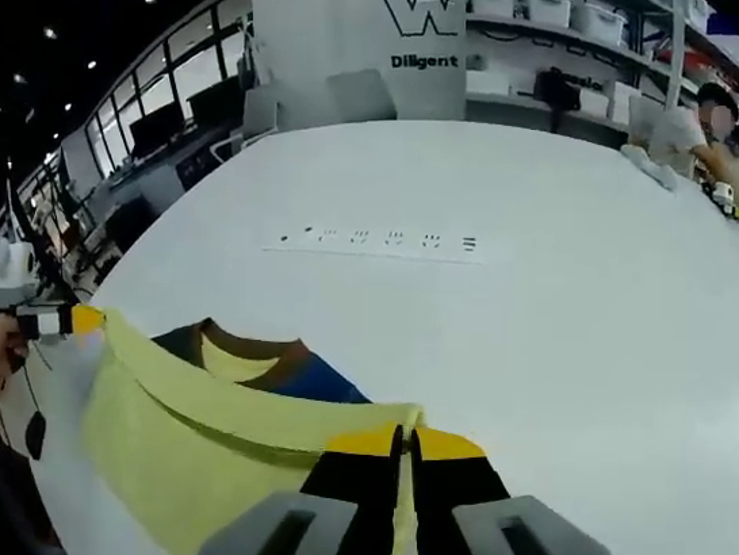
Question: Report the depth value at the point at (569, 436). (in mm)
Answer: Close to 137 mm.

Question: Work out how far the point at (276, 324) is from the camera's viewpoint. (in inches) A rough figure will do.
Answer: It's roughly 10 in from the lens.

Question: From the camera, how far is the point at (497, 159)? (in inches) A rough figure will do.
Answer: Close to 18 in.

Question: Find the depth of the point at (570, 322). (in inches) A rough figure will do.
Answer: Depth: 8 in.

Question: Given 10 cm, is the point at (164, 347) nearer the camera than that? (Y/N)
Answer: N

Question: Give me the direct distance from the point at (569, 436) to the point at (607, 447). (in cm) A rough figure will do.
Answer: It's about 4 cm.

